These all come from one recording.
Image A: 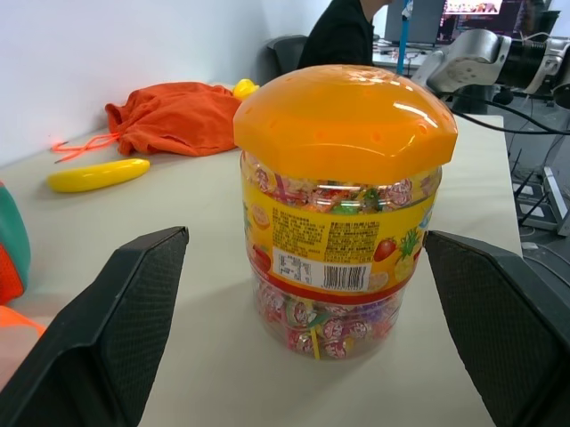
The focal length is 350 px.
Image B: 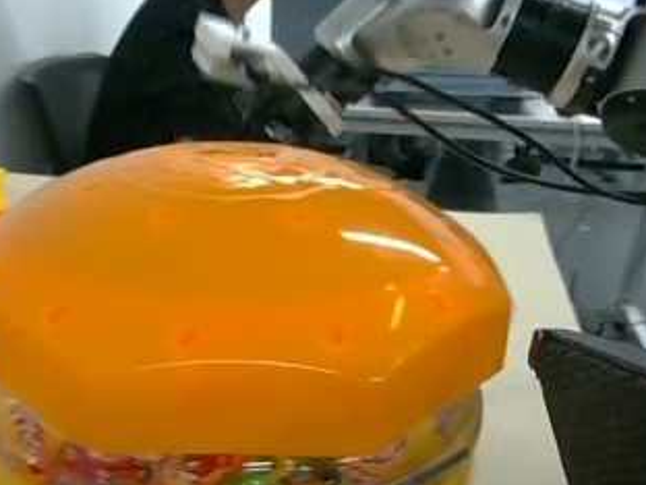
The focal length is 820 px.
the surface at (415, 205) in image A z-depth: 187 mm.
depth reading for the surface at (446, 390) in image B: 161 mm.
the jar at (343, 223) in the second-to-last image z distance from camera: 182 mm.
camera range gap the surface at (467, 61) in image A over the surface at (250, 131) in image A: 223 mm.
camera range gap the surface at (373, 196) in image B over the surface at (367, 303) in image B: 36 mm.
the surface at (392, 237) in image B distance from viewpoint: 172 mm.
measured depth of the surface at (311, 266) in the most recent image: 155 mm.
